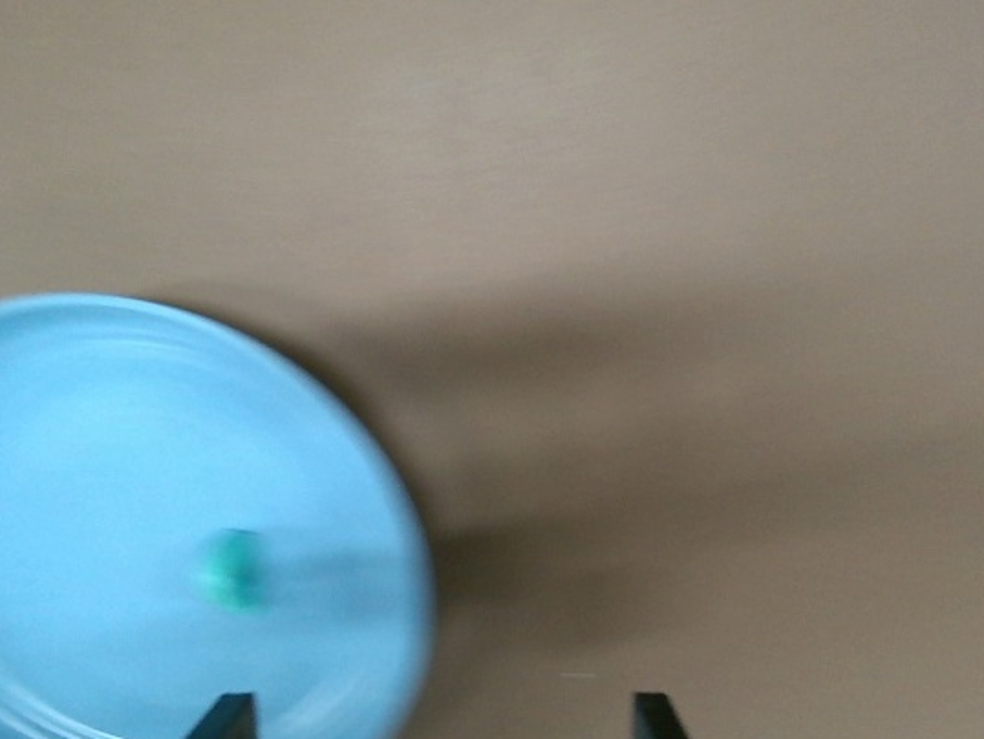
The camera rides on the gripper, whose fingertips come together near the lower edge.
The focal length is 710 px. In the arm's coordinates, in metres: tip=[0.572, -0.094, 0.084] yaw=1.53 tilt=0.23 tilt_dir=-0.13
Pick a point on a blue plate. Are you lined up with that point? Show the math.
Blue plate: at (152, 525)
Going straight down, the gripper lands at: (466, 541)
Gap right in the image ≈ -0.109 m
Gap up in the image ≈ 0.010 m
Image right, in the arm's axes = (cos(yaw), sin(yaw)) = (cos(1.53), sin(1.53)) = (0.041, 0.999)
Image up, in the arm's axes = (-sin(yaw), cos(yaw)) = (-0.999, 0.041)
Move = gap right * image right + gap up * image up = -0.109 * (0.041, 0.999) + 0.010 * (-0.999, 0.041) = (-0.014, -0.108) m
Target = tip + move = (0.572, -0.094) + (-0.014, -0.108) = (0.558, -0.202) m
Distance to move = sqrt((-0.014)^2 + (-0.108)^2) = 0.109 m
Lined up (within 0.02 m)? 0.109 >= 0.02, so no
